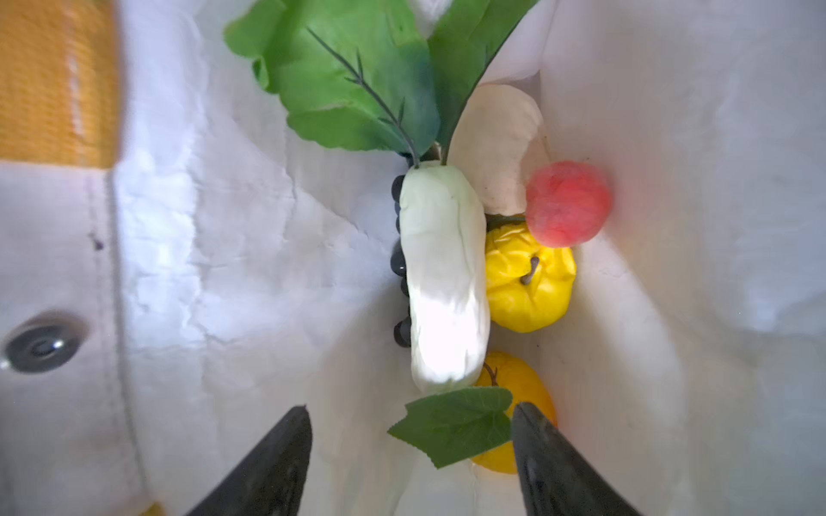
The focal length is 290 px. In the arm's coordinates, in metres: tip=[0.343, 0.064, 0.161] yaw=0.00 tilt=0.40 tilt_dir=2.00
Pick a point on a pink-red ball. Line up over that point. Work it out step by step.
Pink-red ball: pixel (568, 210)
Going straight down, the gripper lands at: (426, 354)
Gap right in the image ≈ 0.064 m
Gap up in the image ≈ 0.066 m
Image right, in the arm's axes = (cos(yaw), sin(yaw)) = (cos(0.00), sin(0.00)) = (1.000, 0.000)
Image up, in the arm's axes = (-sin(yaw), cos(yaw)) = (0.000, 1.000)
Move = gap right × image right + gap up × image up = 0.064 × (1.000, 0.000) + 0.066 × (0.000, 1.000) = (0.064, 0.066) m
Target = tip + move = (0.343, 0.064) + (0.064, 0.066) = (0.407, 0.130) m
Distance to move = √(0.064² + 0.066²) = 0.092 m
Already lined up (within 0.02 m)? 0.092 ≥ 0.02, so no
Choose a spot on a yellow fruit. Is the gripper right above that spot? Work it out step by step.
Yellow fruit: pixel (527, 286)
Going straight down, the gripper lands at: (426, 354)
Gap right in the image ≈ 0.054 m
Gap up in the image ≈ 0.025 m
Image right, in the arm's axes = (cos(yaw), sin(yaw)) = (cos(0.00), sin(0.00)) = (1.000, 0.000)
Image up, in the arm's axes = (-sin(yaw), cos(yaw)) = (0.000, 1.000)
Move = gap right × image right + gap up × image up = 0.054 × (1.000, 0.000) + 0.025 × (0.000, 1.000) = (0.054, 0.025) m
Target = tip + move = (0.343, 0.064) + (0.054, 0.025) = (0.397, 0.089) m
Distance to move = √(0.054² + 0.025²) = 0.060 m
Lined up (within 0.02 m)? 0.060 ≥ 0.02, so no
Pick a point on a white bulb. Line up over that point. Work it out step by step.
White bulb: pixel (496, 143)
Going straight down, the gripper lands at: (426, 354)
Gap right in the image ≈ 0.034 m
Gap up in the image ≈ 0.101 m
Image right, in the arm's axes = (cos(yaw), sin(yaw)) = (cos(0.00), sin(0.00)) = (1.000, 0.000)
Image up, in the arm's axes = (-sin(yaw), cos(yaw)) = (0.000, 1.000)
Move = gap right × image right + gap up × image up = 0.034 × (1.000, 0.000) + 0.101 × (0.000, 1.000) = (0.034, 0.101) m
Target = tip + move = (0.343, 0.064) + (0.034, 0.101) = (0.377, 0.165) m
Distance to move = √(0.034² + 0.101²) = 0.107 m
Already lined up (within 0.02 m)? 0.107 ≥ 0.02, so no
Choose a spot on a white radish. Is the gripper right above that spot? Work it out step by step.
White radish: pixel (446, 276)
Going straight down, the gripper lands at: (426, 354)
Gap right in the image ≈ 0.009 m
Gap up in the image ≈ 0.039 m
Image right, in the arm's axes = (cos(yaw), sin(yaw)) = (cos(0.00), sin(0.00)) = (1.000, 0.000)
Image up, in the arm's axes = (-sin(yaw), cos(yaw)) = (0.000, 1.000)
Move = gap right × image right + gap up × image up = 0.009 × (1.000, 0.000) + 0.039 × (0.000, 1.000) = (0.009, 0.039) m
Target = tip + move = (0.343, 0.064) + (0.009, 0.039) = (0.352, 0.103) m
Distance to move = √(0.009² + 0.039²) = 0.040 m
Lined up (within 0.02 m)? 0.040 ≥ 0.02, so no
